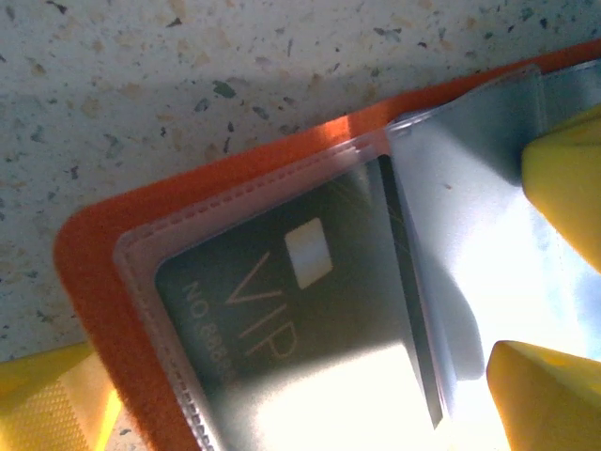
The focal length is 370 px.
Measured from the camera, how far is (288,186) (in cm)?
6.3

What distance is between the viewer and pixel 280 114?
0.084 meters

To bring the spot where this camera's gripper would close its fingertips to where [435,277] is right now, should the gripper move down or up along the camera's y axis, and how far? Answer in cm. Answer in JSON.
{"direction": "up", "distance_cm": 2.2}

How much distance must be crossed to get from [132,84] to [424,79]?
6.7cm

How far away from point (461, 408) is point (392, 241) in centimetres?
6.0

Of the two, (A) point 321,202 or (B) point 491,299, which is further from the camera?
(B) point 491,299

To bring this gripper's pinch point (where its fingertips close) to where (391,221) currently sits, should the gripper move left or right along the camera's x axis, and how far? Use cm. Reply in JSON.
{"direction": "right", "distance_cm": 1.8}

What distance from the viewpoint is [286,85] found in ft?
0.273

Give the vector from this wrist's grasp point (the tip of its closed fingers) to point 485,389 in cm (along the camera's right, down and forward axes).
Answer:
(5.3, 1.4, 1.3)

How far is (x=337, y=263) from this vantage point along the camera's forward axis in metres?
0.071

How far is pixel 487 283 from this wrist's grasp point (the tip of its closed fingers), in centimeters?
5.2

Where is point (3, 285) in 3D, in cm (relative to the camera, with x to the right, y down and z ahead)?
(-6.7, 1.4, 8.2)

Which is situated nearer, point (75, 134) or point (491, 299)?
point (75, 134)

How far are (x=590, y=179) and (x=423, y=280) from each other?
0.127 ft

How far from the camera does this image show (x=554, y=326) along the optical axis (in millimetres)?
113

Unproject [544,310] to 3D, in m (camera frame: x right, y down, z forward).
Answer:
(0.074, 0.026, 0.110)

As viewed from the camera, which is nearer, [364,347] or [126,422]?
[364,347]

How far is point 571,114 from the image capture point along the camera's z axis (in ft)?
0.317

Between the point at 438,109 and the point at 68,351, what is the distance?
0.100 m

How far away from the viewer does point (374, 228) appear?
0.249ft

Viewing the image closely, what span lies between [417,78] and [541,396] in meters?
0.075

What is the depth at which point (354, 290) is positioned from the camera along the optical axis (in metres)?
0.074

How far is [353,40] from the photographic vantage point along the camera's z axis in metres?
0.083

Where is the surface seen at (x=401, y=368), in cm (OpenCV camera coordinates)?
(2.4, 3.4, 8.5)

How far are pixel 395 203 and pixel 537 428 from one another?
0.180 ft
